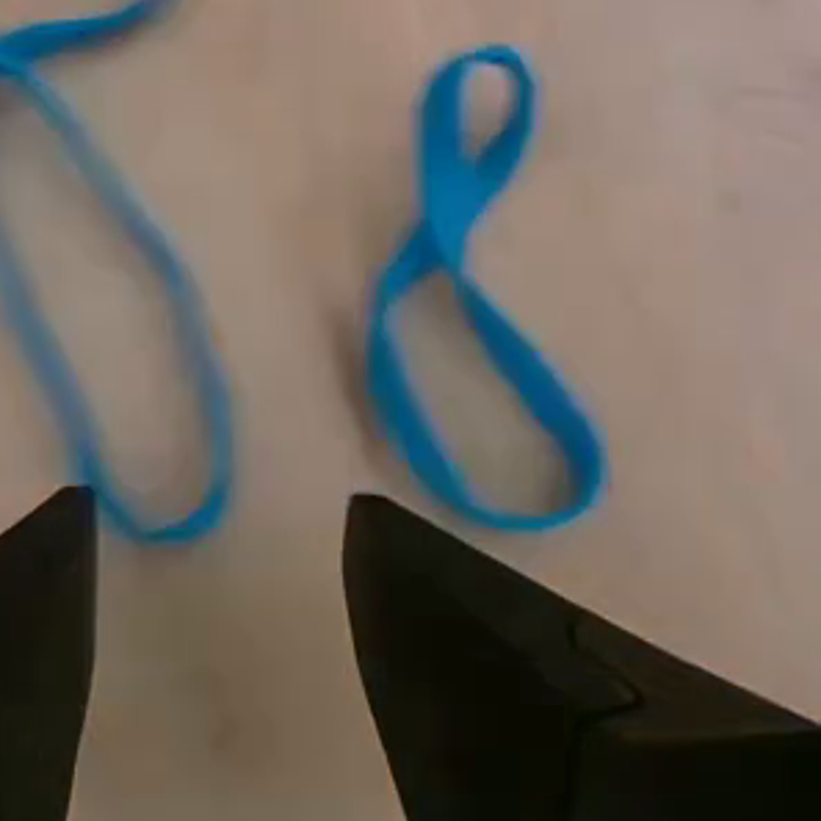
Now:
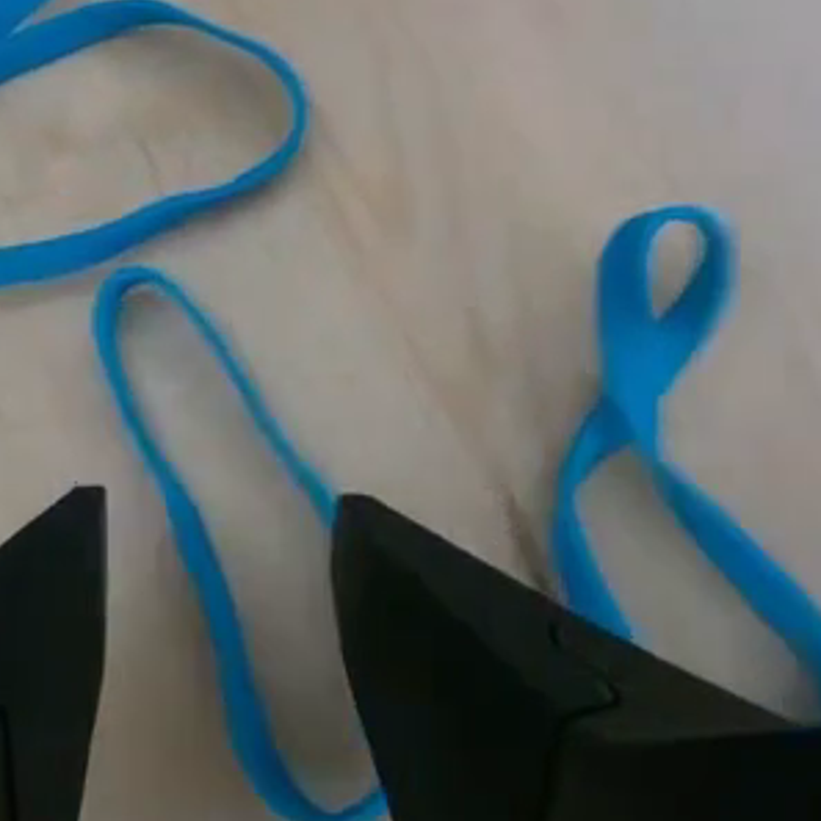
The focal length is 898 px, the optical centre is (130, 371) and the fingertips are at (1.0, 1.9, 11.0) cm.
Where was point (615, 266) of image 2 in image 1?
[435, 107]
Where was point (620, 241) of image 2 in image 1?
[442, 83]
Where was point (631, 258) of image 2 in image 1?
[449, 100]
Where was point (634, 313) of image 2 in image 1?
[450, 151]
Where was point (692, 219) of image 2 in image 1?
[508, 63]
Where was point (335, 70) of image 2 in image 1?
out of view
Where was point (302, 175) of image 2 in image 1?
[168, 16]
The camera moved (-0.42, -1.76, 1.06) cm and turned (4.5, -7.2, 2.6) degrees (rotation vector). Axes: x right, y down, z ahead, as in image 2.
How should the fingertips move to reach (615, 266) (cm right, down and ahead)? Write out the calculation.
Same point in image 1: (435, 107)
Lens distortion: small
Corrected for the turn = (435, 107) rotated by (-4.5, 7.2, -2.6) degrees = (548, 154)
Shift in y = 154 - 266 = -112 px
Pixels from centre = 154 - 371 = -217 px
Depth = (focal length × move down - pixels from centre × move ahead) / shift = (898 × (-1.76) - (-217) × 1.06) / (-112) = (-1580.48 - (-230.02)) / (-112) = -1350.46 / (-112) = 12.1 cm
Right of the camera = (x - centre x) × depth / focal length = (615 - 130) × 12.1 / 898 = 6.5 cm
Down from the camera = (y - centre y) × depth / focal length = (266 - 371) × 12.1 / 898 = -1.4 cm
From the fingertips = (right, down, depth) - fingertips = (6.5, -1.4, 12.1) - (1.0, 1.9, 11.0) = (5.5, -3.3, 1.1) cm
Between the fingers? no
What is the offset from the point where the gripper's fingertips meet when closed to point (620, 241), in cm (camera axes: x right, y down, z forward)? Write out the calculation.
Same point in image 1: (442, 83)
Lens distortion: small
Corrected for the turn = (442, 83) rotated by (-4.5, 7.2, -2.6) degrees = (553, 130)
Shift in y = 130 - 241 = -111 px
Pixels from centre = 130 - 371 = -241 px
Depth = (focal length × move down - pixels from centre × move ahead) / shift = (898 × (-1.76) - (-241) × 1.06) / (-111) = (-1580.48 - (-255.46)) / (-111) = -1325.02 / (-111) = 11.9 cm
Right of the camera = (x - centre x) × depth / focal length = (620 - 130) × 11.9 / 898 = 6.5 cm
Down from the camera = (y - centre y) × depth / focal length = (241 - 371) × 11.9 / 898 = -1.7 cm
From the fingertips = (right, down, depth) - fingertips = (6.5, -1.7, 11.9) - (1.0, 1.9, 11.0) = (5.5, -3.6, 0.9) cm
Between the fingers? no
